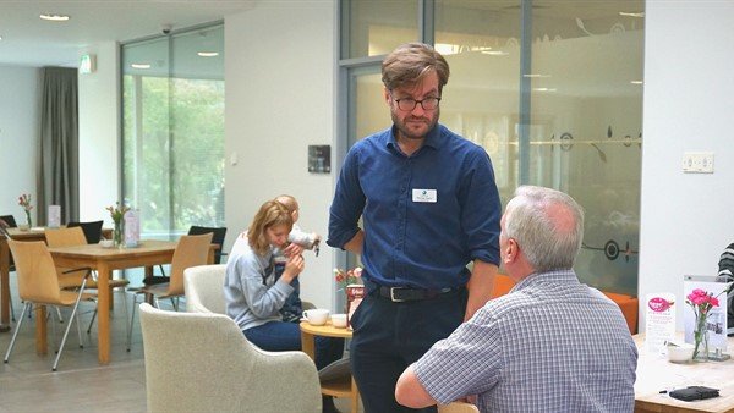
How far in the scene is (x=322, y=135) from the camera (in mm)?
8250

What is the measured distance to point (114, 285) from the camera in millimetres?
8023

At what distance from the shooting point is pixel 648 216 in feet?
18.8

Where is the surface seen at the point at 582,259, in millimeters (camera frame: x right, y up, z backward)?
(1339, -330, -6176)

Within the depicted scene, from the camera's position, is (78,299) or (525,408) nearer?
(525,408)

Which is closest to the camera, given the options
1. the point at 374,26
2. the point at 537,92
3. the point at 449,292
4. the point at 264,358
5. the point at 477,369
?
the point at 477,369

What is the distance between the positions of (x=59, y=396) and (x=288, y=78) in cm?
353

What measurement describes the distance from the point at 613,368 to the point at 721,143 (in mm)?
3583

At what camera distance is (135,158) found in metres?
11.6

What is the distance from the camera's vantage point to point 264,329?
5125 mm

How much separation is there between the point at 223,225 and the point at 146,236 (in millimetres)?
1709

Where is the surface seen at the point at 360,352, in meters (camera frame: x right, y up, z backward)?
(-0.02, -0.41, -2.82)

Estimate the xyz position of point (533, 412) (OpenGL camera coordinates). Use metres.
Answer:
(0.35, -0.43, -2.09)

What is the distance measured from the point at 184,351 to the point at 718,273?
2735mm

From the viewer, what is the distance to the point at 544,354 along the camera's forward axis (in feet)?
6.81

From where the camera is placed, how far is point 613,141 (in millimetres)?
5996

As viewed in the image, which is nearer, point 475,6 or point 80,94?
point 475,6

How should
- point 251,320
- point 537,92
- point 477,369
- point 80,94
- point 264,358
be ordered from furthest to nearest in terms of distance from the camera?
point 80,94 → point 537,92 → point 251,320 → point 264,358 → point 477,369

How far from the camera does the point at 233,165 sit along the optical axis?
31.2ft

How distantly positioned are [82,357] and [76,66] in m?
8.96

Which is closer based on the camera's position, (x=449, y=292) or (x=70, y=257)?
(x=449, y=292)

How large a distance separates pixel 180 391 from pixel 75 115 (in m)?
12.4

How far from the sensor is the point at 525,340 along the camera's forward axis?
208cm
